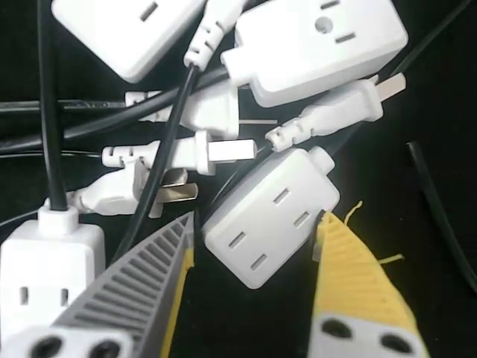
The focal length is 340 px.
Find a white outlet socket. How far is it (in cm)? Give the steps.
Location: (268, 223)
Edges: (221, 262), (328, 156)
Size in the image = sqrt((328 - 221)^2 + (262 - 156)^2) = 151 px
Actual size ≈ 5.3 cm
Depth = focal length * actual size / size in the image = 340 * 5.3 / 151 = 11.9 cm
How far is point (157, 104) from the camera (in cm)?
10.8
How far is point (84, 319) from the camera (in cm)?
7.8
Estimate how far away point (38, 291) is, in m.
0.105
